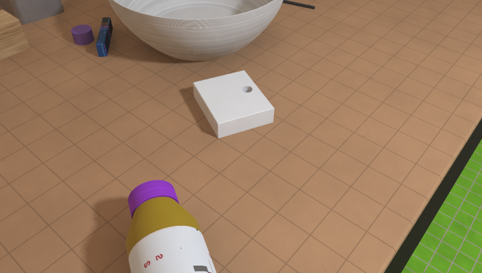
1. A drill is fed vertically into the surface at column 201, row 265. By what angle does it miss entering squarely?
39 degrees
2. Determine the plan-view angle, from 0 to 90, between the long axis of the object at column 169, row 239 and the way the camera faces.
22 degrees
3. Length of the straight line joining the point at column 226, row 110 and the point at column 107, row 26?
0.19 meters
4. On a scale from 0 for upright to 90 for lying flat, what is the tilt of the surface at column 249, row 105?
90 degrees
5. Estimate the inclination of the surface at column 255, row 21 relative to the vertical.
16 degrees
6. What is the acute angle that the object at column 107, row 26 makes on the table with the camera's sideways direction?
82 degrees
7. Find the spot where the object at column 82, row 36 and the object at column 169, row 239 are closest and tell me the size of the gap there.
0.25 meters
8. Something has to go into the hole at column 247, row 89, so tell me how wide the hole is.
0.01 meters
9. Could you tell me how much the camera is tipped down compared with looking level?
44 degrees
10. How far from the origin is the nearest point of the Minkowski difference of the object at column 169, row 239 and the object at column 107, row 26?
0.21 meters
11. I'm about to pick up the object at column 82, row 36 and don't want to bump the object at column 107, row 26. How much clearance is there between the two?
0.01 meters
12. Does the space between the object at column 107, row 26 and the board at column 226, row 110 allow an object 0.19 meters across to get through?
no
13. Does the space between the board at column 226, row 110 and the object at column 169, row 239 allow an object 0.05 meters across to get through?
yes
